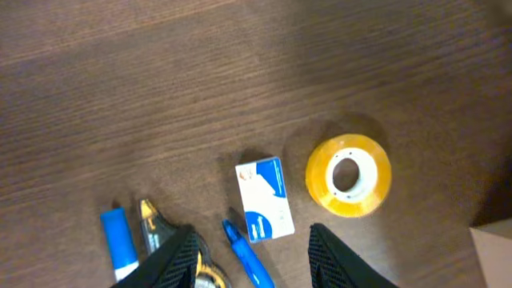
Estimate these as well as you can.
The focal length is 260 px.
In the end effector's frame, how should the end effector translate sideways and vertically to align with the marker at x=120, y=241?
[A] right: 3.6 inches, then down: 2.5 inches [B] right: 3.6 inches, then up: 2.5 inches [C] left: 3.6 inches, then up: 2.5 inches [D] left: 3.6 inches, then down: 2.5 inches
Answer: [D] left: 3.6 inches, then down: 2.5 inches
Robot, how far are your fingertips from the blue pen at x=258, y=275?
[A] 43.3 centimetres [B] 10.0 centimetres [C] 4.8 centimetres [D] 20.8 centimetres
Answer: [B] 10.0 centimetres
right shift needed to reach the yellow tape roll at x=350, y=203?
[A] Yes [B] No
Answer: [A] Yes
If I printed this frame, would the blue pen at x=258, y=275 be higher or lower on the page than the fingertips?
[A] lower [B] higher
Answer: [A] lower
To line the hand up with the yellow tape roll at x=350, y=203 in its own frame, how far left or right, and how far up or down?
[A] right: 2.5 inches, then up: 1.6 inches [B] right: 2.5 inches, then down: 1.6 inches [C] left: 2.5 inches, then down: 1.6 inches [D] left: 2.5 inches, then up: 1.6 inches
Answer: [B] right: 2.5 inches, then down: 1.6 inches
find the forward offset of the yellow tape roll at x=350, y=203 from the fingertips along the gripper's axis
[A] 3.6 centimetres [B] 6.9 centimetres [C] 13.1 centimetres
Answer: [B] 6.9 centimetres
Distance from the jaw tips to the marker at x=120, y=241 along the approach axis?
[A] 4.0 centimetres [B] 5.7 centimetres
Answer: [B] 5.7 centimetres
